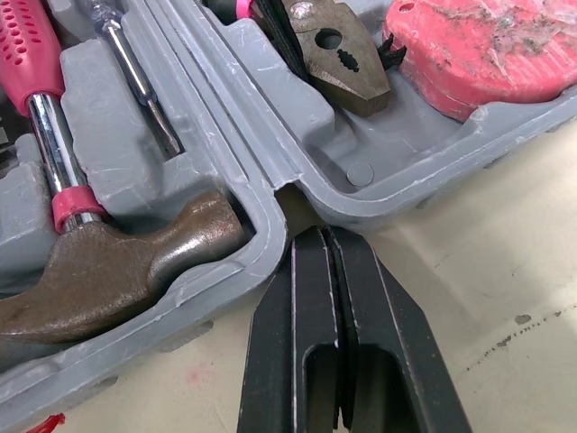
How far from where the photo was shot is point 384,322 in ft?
0.203

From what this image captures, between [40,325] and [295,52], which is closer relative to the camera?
[40,325]

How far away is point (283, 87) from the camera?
4.01 inches

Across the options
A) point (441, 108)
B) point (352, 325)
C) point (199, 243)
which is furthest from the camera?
point (441, 108)

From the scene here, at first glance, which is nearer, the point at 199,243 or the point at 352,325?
the point at 352,325

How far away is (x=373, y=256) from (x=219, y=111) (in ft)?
0.187

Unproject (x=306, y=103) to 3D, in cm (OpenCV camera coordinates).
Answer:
(0.5, -3.2, 9.9)

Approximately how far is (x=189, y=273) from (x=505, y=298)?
8.3cm

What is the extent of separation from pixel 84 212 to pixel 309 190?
0.060 m

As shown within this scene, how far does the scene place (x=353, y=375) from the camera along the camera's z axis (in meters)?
0.061

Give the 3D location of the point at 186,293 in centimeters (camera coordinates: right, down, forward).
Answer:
(-2.2, 1.6, 7.6)

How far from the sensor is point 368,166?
105mm

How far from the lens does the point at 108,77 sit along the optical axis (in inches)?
4.33

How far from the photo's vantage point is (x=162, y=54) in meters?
0.109

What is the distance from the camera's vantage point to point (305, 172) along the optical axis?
0.288 feet

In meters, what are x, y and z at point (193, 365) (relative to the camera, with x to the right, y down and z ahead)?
(-0.026, 0.039, 0.093)

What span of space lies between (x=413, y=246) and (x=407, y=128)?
0.037 m

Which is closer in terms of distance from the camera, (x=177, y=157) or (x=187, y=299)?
(x=187, y=299)

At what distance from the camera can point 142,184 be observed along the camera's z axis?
9.4cm

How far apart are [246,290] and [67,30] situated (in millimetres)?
127

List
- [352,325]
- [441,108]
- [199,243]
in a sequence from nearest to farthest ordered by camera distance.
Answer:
[352,325], [199,243], [441,108]

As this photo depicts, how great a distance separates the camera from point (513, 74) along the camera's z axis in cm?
9.4

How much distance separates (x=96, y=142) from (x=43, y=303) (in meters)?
0.046
